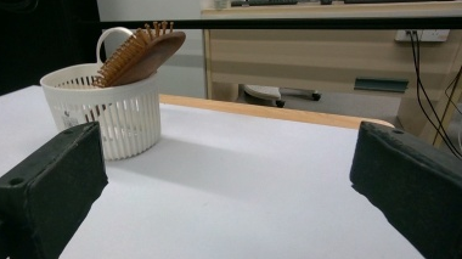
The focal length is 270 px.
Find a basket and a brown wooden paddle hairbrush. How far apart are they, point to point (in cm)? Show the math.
Basket: pixel (123, 106), depth ≈ 31.8 cm
Brown wooden paddle hairbrush: pixel (151, 45), depth ≈ 26.9 cm
Gap across the image ≈ 7.4 cm
Depth gap = 31.8 - 26.9 = 4.9 cm
Distance = sqrt(gap across the image^2 + depth gap^2) = sqrt(7.4^2 + 4.9^2) = 8.9 cm
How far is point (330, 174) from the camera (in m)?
0.294
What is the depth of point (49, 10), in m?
1.460
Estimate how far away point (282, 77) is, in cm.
145.0
